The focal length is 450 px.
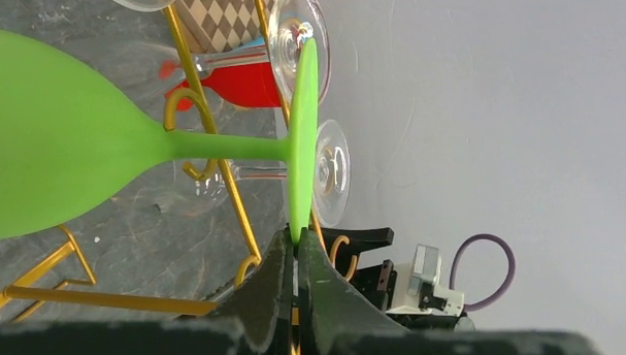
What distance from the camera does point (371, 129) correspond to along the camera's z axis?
89.8 cm

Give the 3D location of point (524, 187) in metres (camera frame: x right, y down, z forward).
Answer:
(0.380, 0.018, 0.811)

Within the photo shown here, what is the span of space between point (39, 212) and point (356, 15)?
0.806 meters

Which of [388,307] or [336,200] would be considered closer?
[336,200]

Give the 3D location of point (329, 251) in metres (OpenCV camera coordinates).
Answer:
(0.019, 0.087, 0.526)

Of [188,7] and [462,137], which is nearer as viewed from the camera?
[188,7]

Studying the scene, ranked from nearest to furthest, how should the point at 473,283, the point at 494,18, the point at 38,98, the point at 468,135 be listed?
the point at 38,98
the point at 494,18
the point at 468,135
the point at 473,283

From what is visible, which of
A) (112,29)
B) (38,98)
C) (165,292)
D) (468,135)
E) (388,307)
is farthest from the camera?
(468,135)

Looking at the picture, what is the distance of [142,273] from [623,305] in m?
0.803

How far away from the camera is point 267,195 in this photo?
0.886m

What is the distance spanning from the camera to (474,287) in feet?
2.905

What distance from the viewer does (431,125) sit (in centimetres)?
85.2

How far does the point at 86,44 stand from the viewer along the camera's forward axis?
0.506 meters

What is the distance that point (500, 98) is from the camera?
79.5cm

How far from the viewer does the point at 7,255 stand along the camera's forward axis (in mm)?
425

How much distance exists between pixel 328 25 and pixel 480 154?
384 mm

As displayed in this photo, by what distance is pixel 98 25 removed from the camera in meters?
0.523

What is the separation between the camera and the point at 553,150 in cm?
78.0

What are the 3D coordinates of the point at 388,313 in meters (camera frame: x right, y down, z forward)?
(0.078, 0.141, 0.464)

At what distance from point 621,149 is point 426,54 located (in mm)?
359

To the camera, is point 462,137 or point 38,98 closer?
point 38,98

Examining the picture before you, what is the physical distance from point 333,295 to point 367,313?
1.0 cm

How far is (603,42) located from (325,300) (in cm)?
82.0
